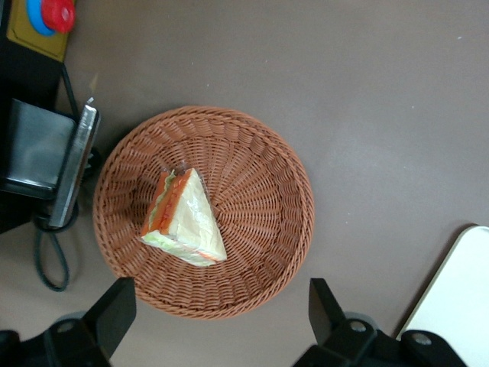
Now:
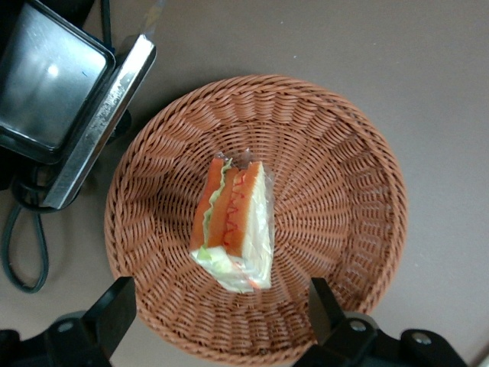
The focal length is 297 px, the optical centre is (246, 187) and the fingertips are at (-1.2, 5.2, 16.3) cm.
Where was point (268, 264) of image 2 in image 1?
[214, 240]
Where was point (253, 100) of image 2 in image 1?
[177, 126]
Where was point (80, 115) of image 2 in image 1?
[64, 162]
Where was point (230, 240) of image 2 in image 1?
[163, 225]
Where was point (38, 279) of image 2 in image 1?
[63, 281]
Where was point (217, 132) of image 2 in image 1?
[162, 152]
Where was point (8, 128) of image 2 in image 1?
[19, 180]
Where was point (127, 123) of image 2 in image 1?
[98, 159]
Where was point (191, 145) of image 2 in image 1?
[146, 166]
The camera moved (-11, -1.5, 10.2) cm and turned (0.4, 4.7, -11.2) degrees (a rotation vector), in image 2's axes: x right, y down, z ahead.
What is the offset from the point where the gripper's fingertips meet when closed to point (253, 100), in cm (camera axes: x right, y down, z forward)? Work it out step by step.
Match in image 1: (177, 126)
Lens distortion: small
With the camera's turn undone = (177, 126) rotated by (-0.4, -4.7, 11.2) degrees = (164, 112)
Disparity in x = 164 − 253 = -89 px
Pixels from centre = 164 − 246 = -82 px
Depth = (focal length × move right − pixels from centre × move ahead) ÷ disparity = (297 × (-11) − (-82) × 10.2) ÷ (-89) = (-3267 − (-836.4)) ÷ (-89) = -2430.6 ÷ (-89) = 27.3 cm
Right of the camera = (x − centre x) × depth ÷ focal length = (253 − 246) × 27.3 ÷ 297 = 0.6 cm
Down from the camera = (y − centre y) × depth ÷ focal length = (100 − 187) × 27.3 ÷ 297 = -8.0 cm
Offset = (right, down, depth) − fingertips = (0.6, -8.0, 27.3) − (-1.2, 5.2, 16.3) = (1.8, -13.2, 11.0) cm
Would the fingertips close on that exact spot? no
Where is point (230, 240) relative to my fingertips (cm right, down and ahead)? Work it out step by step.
Match in image 1: (163, 225)
Lens distortion: small
With the camera's turn undone = (163, 225) rotated by (-0.4, -4.7, 11.2) degrees = (130, 208)
Disparity in x = 130 − 230 = -100 px
Pixels from centre = 130 − 246 = -116 px
Depth = (focal length × move right − pixels from centre × move ahead) ÷ disparity = (297 × (-11) − (-116) × 10.2) ÷ (-100) = (-3267 − (-1183.2)) ÷ (-100) = -2083.8 ÷ (-100) = 20.8 cm
Right of the camera = (x − centre x) × depth ÷ focal length = (230 − 246) × 20.8 ÷ 297 = -1.1 cm
Down from the camera = (y − centre y) × depth ÷ focal length = (240 − 187) × 20.8 ÷ 297 = 3.7 cm
Offset = (right, down, depth) − fingertips = (-1.1, 3.7, 20.8) − (-1.2, 5.2, 16.3) = (0.1, -1.5, 4.5) cm
Would the fingertips close on that exact spot? no
